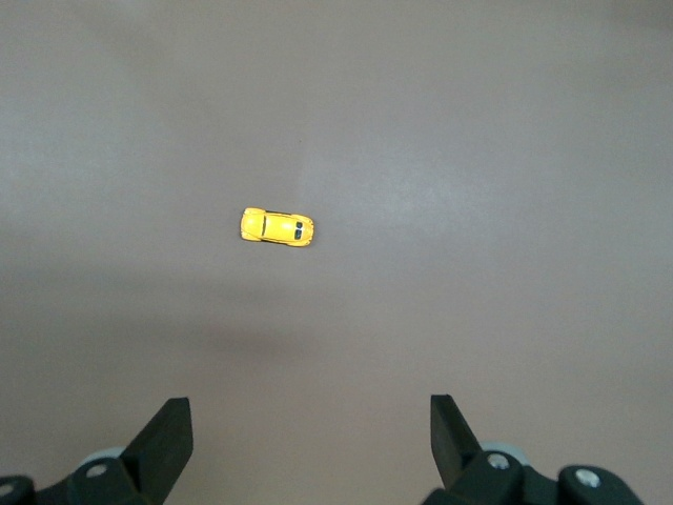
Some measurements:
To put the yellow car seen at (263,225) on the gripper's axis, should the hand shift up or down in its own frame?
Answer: Up.
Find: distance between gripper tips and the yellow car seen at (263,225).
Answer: About 17.0 in.
